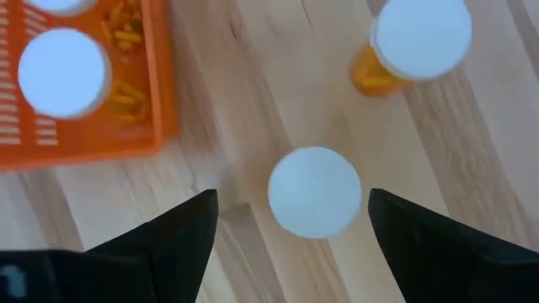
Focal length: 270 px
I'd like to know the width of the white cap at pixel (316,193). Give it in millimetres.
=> About 45 millimetres across.
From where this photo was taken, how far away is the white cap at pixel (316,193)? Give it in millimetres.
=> 131 millimetres or so.
